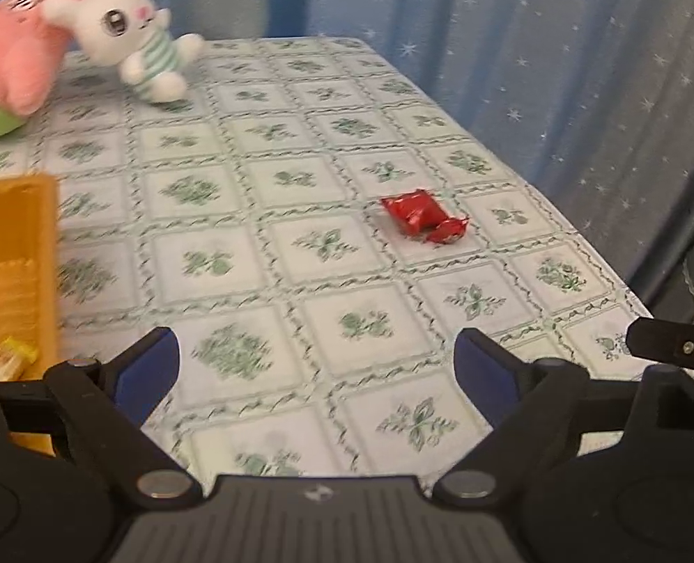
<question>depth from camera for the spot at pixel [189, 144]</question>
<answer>20 inches</answer>
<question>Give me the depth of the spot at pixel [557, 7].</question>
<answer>31 inches</answer>
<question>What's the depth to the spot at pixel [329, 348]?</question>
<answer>14 inches</answer>
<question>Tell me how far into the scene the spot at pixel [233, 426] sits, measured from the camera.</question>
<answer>12 inches</answer>
